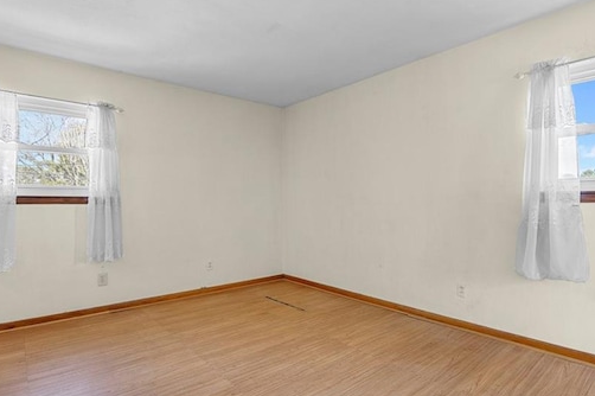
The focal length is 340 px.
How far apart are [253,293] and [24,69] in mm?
3231

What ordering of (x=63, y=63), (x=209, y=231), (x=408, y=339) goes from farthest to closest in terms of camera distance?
(x=209, y=231) → (x=63, y=63) → (x=408, y=339)

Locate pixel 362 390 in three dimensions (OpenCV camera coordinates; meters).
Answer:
(0.40, 1.17, 2.04)

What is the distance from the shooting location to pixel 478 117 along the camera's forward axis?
2.86 meters

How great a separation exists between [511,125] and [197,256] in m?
3.69

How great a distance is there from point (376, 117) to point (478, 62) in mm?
1190

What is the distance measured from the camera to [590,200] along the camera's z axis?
7.30 ft

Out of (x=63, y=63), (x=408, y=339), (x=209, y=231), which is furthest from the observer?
(x=209, y=231)

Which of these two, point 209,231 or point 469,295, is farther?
point 209,231

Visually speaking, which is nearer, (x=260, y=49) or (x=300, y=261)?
(x=260, y=49)

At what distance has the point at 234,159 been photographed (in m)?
4.71

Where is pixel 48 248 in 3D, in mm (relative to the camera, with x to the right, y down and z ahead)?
(-2347, 478, 3447)

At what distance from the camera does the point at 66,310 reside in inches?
139

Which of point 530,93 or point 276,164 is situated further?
point 276,164

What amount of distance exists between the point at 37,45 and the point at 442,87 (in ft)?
12.2

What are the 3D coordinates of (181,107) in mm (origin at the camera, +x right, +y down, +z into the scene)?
(-1393, -1109, 4294)

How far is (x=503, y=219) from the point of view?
269 cm

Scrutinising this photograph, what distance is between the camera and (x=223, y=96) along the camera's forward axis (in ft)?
15.2

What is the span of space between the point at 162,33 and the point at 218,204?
2.17 m

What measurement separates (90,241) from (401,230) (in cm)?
312

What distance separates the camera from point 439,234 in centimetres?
314

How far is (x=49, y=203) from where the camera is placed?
11.3 feet

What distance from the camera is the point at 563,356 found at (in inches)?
91.1
